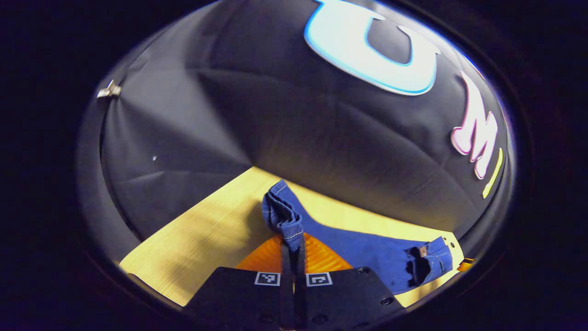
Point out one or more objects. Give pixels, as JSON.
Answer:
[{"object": "cuffs", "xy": [285, 218]}]

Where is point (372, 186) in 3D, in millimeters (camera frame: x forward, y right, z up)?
(343, 205, -54)

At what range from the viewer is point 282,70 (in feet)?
0.743

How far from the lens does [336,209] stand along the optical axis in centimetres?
39.0

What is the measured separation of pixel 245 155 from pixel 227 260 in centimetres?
31.2

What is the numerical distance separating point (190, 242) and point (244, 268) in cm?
21.6

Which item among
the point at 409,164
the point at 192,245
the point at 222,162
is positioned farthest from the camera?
the point at 222,162

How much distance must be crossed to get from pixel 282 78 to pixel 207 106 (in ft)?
0.683

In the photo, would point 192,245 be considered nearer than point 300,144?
Yes

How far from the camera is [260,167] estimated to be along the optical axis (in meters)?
0.424

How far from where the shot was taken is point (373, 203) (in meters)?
0.378

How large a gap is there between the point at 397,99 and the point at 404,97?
18 mm

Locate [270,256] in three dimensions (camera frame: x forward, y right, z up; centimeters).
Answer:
(8.9, -1.7, -7.4)

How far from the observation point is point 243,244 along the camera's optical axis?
0.751 feet

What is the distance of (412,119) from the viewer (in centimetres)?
21.0

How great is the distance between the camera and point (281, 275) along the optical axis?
0.065 m

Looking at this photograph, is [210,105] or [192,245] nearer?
[192,245]

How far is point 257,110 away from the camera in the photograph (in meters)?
0.299
